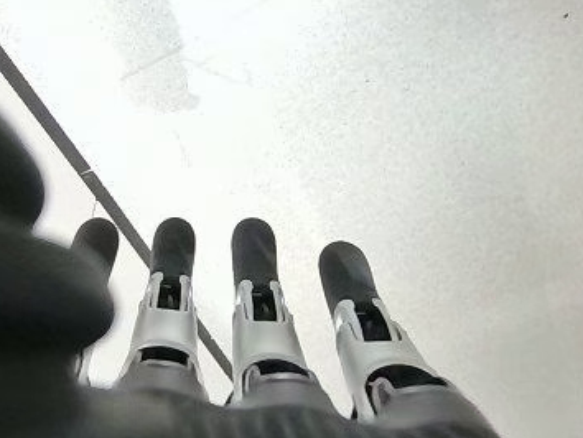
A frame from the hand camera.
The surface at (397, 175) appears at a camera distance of 75 cm.
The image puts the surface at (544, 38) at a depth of 68 cm.
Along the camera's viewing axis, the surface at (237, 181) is 71 cm out.
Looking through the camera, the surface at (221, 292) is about 81 cm away.
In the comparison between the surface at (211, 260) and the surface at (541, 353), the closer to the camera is the surface at (211, 260).
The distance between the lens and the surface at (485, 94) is 70 cm.
